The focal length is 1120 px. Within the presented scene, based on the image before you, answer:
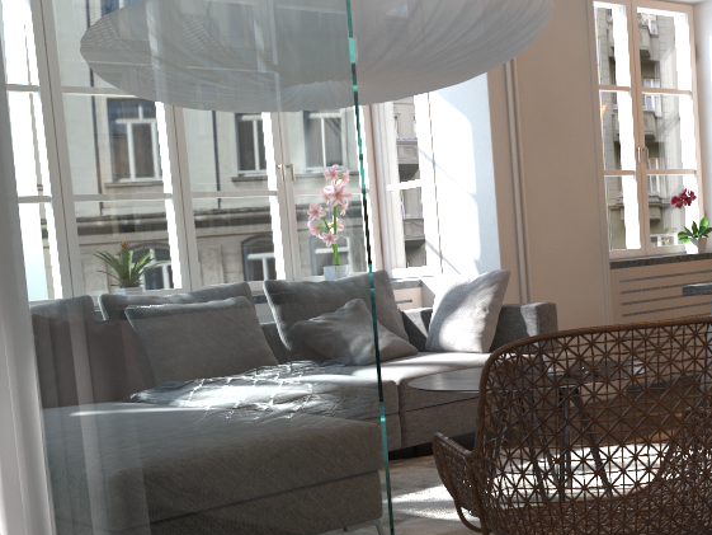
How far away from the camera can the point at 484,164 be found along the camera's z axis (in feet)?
20.5

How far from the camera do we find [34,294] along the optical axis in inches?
106

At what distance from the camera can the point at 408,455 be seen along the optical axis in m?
5.26

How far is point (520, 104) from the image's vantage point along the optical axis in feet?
20.9

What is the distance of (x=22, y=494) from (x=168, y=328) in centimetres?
61

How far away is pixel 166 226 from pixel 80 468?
2.33 feet

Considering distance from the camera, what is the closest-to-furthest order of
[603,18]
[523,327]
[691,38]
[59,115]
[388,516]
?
1. [388,516]
2. [59,115]
3. [523,327]
4. [691,38]
5. [603,18]

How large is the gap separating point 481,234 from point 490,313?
81 cm

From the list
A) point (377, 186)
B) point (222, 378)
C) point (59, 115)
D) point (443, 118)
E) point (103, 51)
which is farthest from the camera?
point (377, 186)

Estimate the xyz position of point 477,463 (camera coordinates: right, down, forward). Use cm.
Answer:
(27, 44, 250)

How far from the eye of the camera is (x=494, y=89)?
20.4 ft

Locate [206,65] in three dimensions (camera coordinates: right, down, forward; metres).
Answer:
(-0.27, -0.36, 2.06)

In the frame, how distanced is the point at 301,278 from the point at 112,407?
75cm

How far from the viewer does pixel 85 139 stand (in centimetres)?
243

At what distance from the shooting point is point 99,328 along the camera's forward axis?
2445 millimetres

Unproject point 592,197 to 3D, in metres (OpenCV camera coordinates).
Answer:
(1.39, -0.40, 6.73)

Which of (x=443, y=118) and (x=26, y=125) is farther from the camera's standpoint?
(x=443, y=118)

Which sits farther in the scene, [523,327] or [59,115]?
[523,327]

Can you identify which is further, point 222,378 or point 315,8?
point 222,378

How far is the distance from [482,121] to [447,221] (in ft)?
1.99

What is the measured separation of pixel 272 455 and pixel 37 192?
3.30 feet

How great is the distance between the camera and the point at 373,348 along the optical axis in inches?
69.3

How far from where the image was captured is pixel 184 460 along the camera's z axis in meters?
2.21
